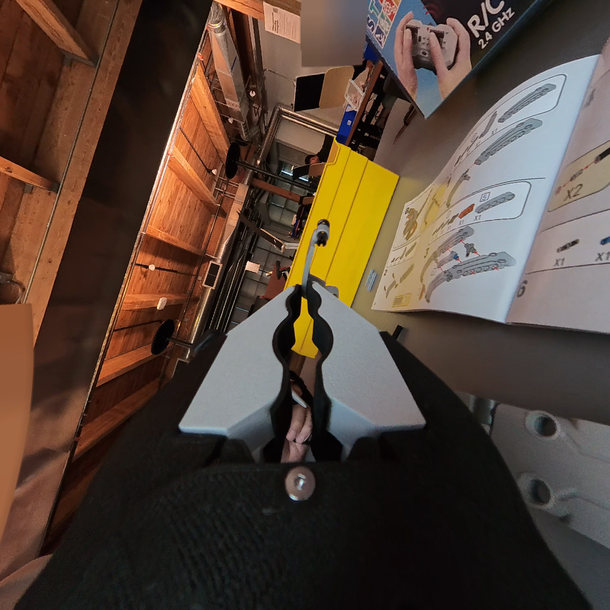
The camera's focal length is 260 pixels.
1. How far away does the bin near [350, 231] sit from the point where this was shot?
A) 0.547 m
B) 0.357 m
B
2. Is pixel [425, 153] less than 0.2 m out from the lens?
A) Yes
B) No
B
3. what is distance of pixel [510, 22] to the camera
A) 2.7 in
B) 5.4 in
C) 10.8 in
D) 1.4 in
B
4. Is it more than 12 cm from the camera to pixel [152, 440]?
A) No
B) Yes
A
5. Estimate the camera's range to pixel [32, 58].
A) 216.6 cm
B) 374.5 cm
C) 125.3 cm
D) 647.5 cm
A
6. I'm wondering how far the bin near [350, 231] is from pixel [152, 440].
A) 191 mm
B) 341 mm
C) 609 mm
B
